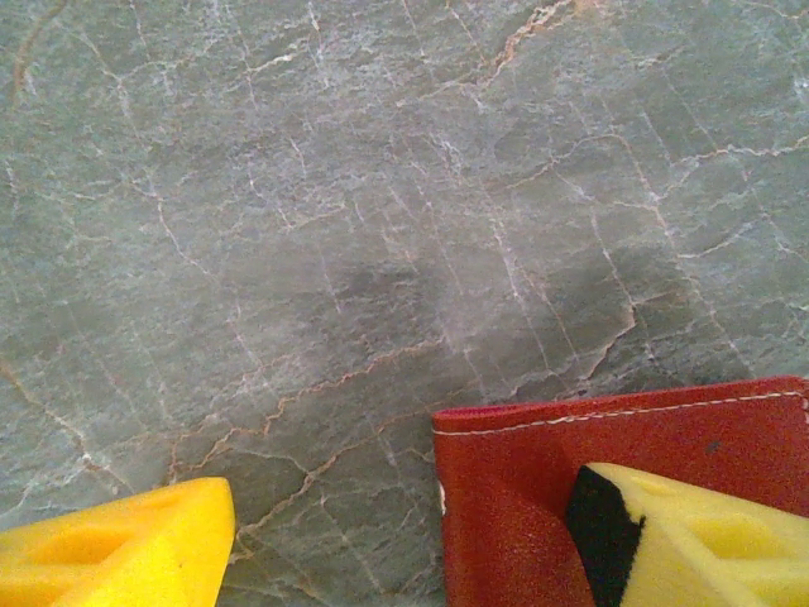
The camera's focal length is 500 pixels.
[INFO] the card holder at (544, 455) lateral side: Right.
